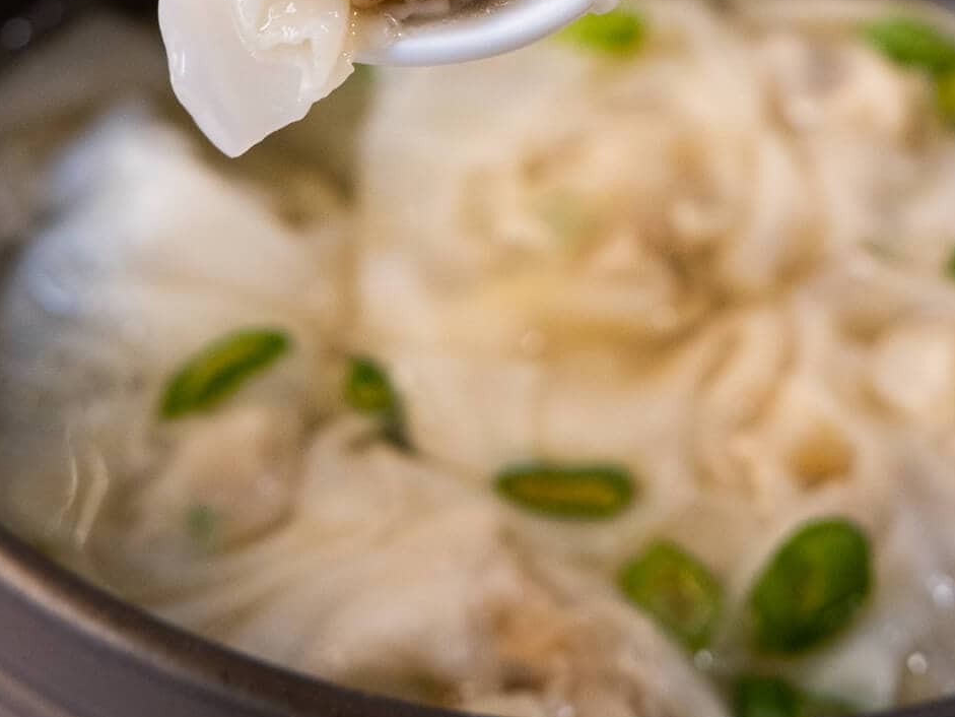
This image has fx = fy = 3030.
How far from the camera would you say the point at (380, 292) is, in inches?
about 10 inches
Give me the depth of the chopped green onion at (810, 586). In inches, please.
about 9 inches
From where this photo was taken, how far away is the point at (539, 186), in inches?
about 11 inches
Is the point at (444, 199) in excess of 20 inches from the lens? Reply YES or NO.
NO
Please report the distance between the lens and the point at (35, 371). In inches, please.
about 10 inches
